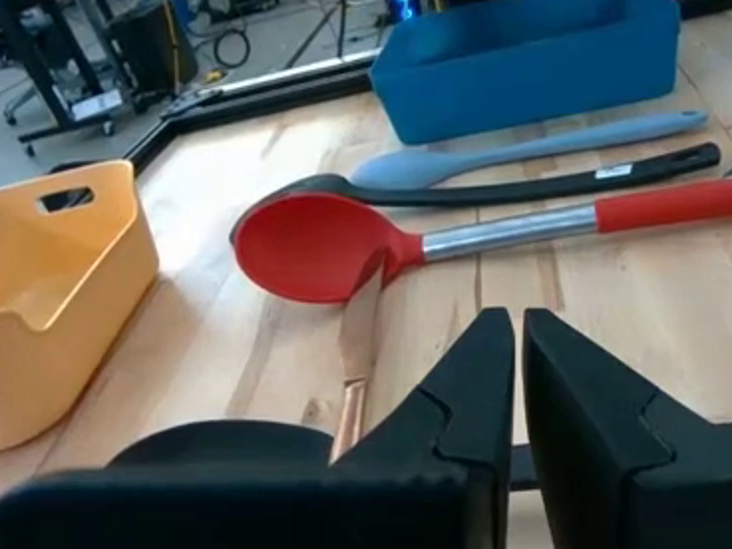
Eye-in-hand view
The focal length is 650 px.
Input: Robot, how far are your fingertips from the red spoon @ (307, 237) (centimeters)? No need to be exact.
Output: 29 cm
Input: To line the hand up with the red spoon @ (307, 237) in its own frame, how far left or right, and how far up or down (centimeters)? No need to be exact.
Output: left by 10 cm and down by 8 cm
